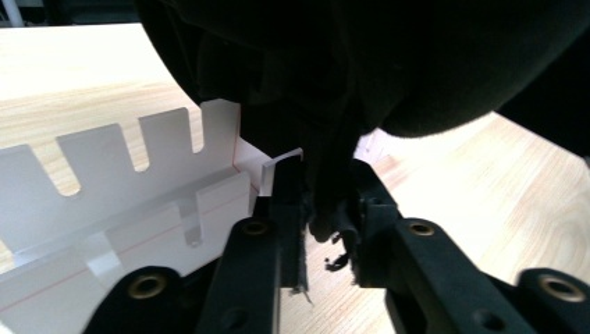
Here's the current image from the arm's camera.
1. Pick the nearer of the surface at (519, 259) and the surface at (164, 120).
the surface at (164, 120)
2. Can you measure the surface at (519, 259) to the surface at (377, 256)?
9.2 inches
3. Is it the case that the surface at (80, 43) is closer to the camera than the surface at (323, 258)? Write 1 for yes and 0 for no.
0
4. What's the range from the camera to the surface at (377, 256)?
3.1 inches
5. How far off is the surface at (388, 253) from whoever took this picture?
3.1 inches
